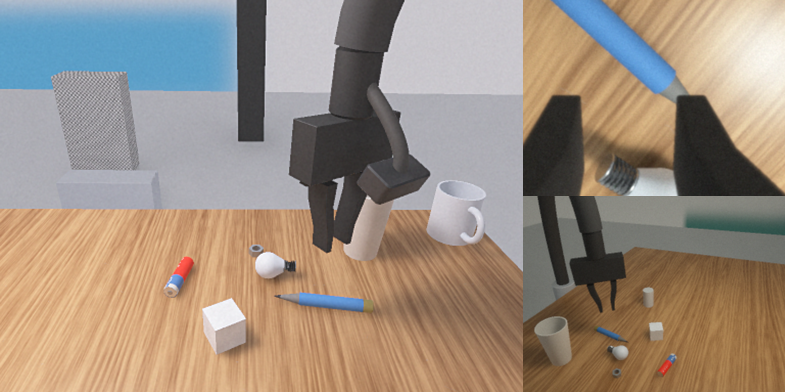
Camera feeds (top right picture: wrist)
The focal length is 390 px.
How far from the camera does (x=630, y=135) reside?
218 millimetres

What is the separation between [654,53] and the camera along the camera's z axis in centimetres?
18.7

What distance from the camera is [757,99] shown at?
0.708ft

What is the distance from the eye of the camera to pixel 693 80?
8.15 inches

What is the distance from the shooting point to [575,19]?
0.17 metres

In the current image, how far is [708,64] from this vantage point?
20.4cm

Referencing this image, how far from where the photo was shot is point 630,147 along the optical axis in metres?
0.22
